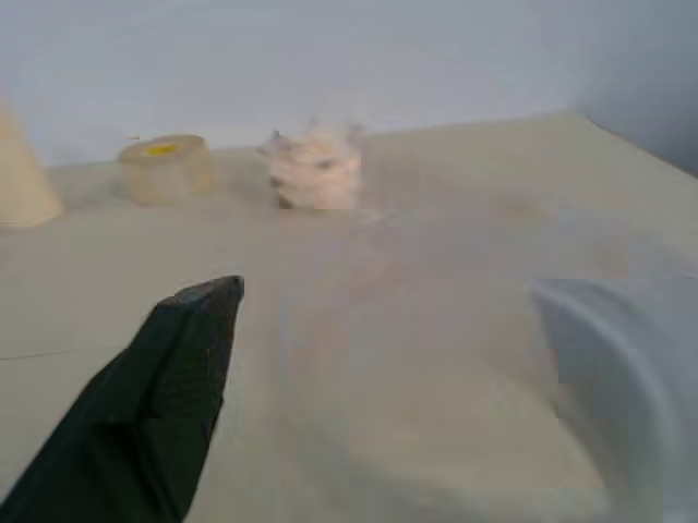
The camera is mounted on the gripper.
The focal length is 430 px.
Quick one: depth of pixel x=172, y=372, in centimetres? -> 6.6 centimetres
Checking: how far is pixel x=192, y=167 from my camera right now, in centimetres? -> 51.9 centimetres
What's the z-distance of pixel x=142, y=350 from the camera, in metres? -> 0.067 metres
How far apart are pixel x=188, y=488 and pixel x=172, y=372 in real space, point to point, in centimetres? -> 2.1 centimetres
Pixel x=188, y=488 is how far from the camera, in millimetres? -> 70 millimetres
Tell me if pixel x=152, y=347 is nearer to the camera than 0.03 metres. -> no
